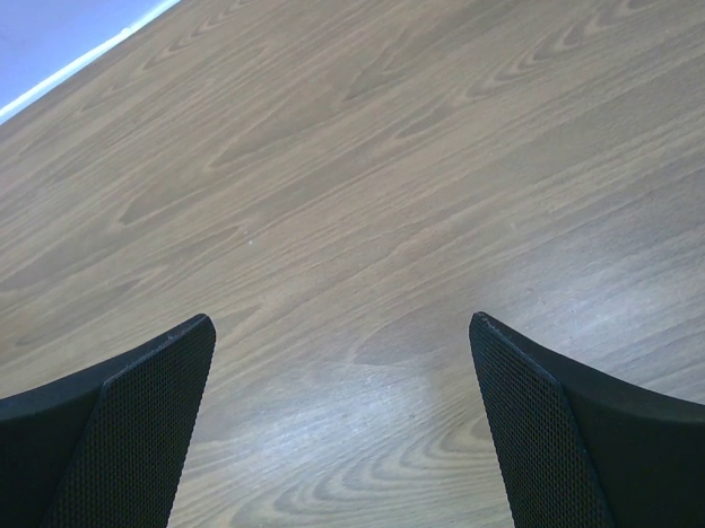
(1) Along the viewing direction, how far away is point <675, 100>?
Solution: 266 mm or so.
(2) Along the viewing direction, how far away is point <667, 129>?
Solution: 263 mm or so.
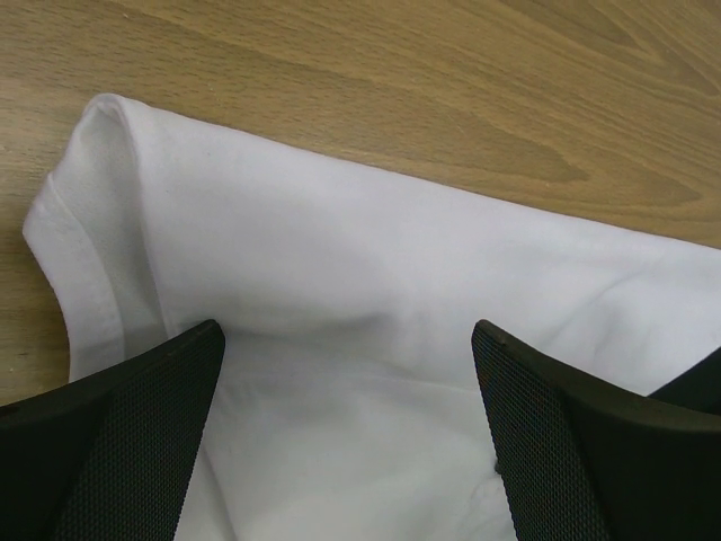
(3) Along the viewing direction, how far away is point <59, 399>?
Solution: 82 mm or so.
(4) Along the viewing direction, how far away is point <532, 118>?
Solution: 218 mm or so.
